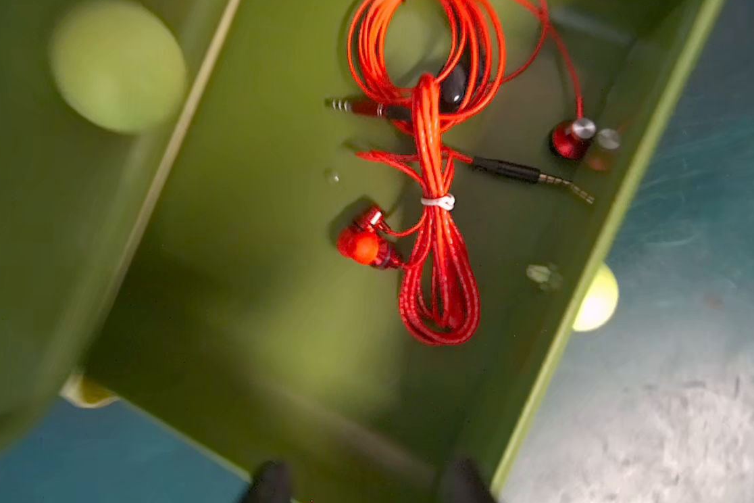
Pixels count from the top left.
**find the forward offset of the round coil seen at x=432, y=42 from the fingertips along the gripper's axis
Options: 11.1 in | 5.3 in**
5.3 in

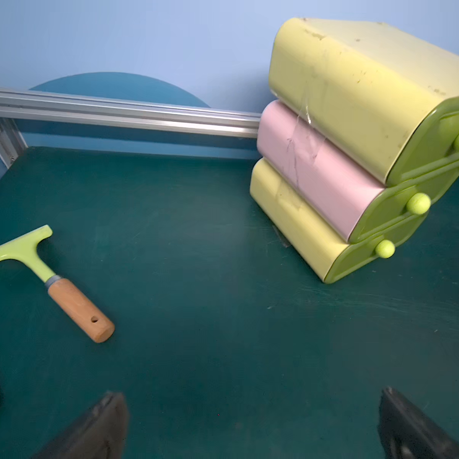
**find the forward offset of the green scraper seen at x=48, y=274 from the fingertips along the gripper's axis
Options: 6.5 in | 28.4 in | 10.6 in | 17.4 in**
6.5 in

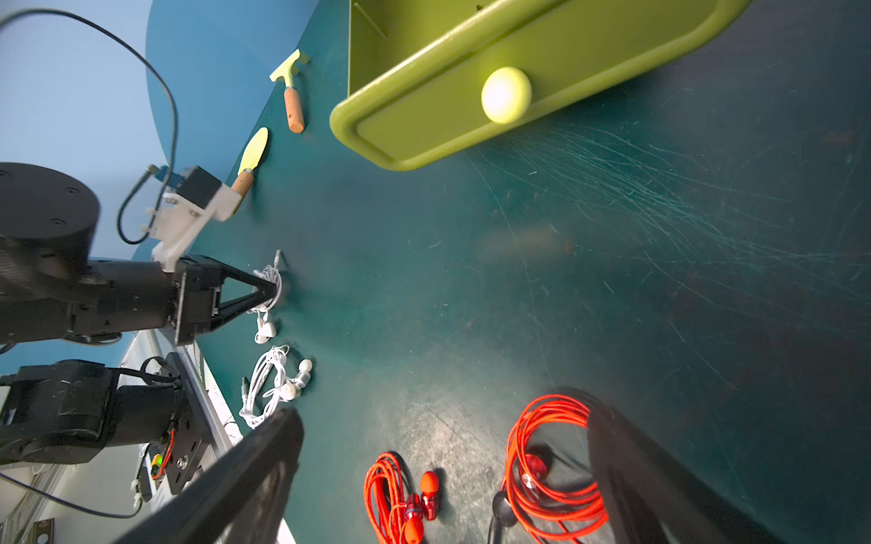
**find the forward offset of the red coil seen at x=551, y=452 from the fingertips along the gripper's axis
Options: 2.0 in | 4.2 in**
2.0 in

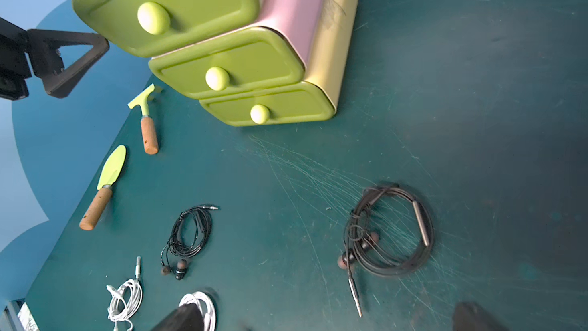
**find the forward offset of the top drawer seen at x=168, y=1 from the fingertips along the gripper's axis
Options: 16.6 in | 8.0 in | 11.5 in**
8.0 in

